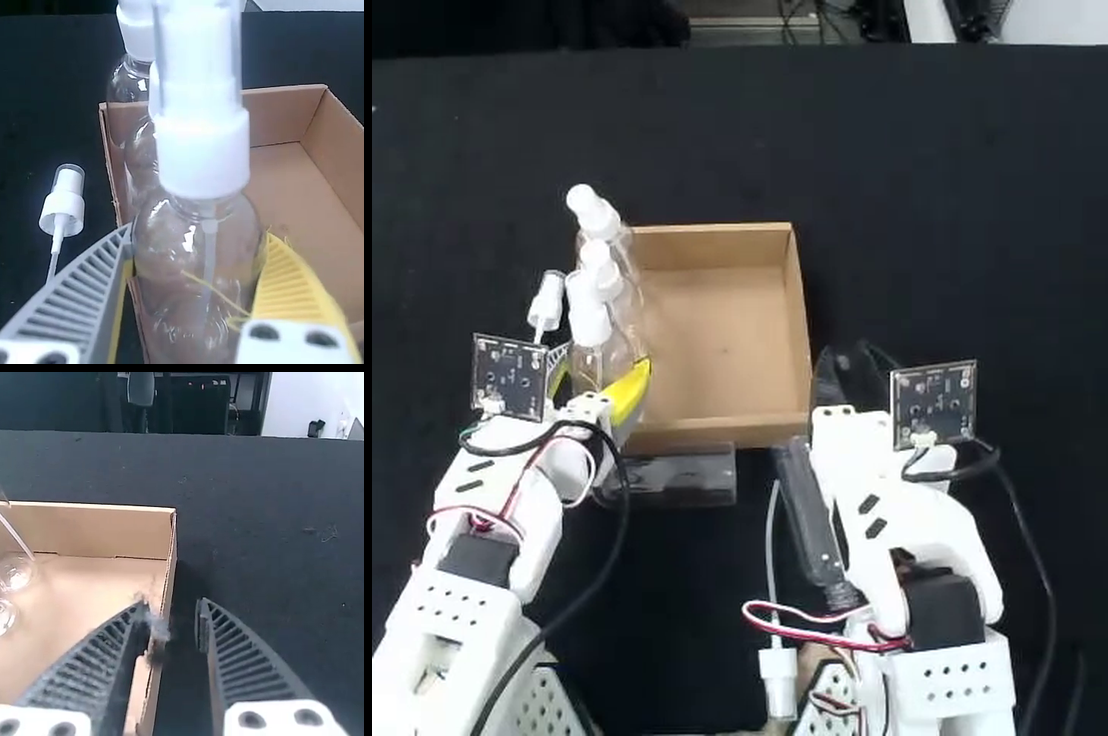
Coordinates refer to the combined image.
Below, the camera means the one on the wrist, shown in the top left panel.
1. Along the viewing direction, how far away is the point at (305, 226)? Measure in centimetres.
22.7 cm from the camera.
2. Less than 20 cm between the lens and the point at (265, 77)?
no
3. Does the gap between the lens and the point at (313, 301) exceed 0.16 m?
no
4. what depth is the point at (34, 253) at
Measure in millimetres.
Depth: 197 mm.
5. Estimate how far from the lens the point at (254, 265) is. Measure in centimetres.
Its depth is about 10.2 cm.
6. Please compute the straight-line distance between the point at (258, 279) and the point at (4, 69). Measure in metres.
Straight line: 0.302 m.
